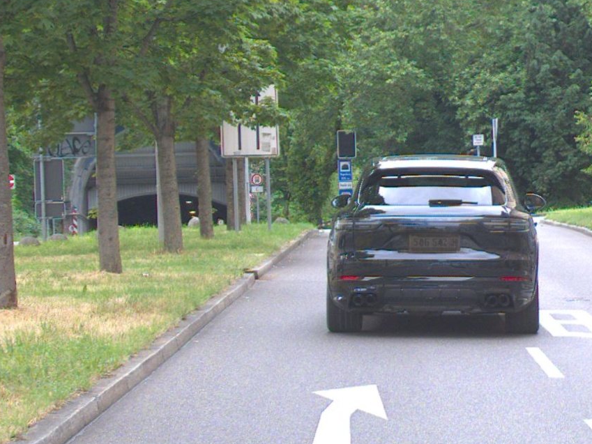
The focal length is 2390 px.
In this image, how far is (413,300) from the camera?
21.0 meters

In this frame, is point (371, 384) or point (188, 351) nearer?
point (371, 384)

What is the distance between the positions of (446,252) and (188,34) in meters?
11.7

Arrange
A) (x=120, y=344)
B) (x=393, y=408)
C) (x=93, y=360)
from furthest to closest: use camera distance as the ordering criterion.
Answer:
(x=120, y=344) → (x=93, y=360) → (x=393, y=408)

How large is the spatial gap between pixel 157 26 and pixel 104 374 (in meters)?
17.2

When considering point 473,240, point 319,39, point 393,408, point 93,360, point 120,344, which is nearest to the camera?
point 393,408

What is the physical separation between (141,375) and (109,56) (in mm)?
15267

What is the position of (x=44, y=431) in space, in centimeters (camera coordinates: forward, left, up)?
(1273, 133, -110)

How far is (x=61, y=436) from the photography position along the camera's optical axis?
12737 mm

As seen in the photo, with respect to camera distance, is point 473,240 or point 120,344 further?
point 473,240

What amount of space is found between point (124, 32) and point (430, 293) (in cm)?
1092

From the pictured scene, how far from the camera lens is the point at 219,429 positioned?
13973 mm

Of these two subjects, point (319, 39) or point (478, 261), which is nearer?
point (478, 261)

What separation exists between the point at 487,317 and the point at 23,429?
938cm

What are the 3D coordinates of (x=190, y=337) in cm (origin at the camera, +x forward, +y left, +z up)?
(2088, 92, -100)

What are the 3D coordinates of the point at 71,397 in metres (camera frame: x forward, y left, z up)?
(14.03, 1.31, -1.02)

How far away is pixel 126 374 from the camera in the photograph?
53.8 ft

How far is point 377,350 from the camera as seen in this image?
20.8m

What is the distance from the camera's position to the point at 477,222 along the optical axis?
68.8 ft

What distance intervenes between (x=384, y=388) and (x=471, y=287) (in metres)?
4.04

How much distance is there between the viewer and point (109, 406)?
14.5 metres

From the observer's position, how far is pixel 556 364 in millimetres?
19160

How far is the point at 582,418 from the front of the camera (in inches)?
587
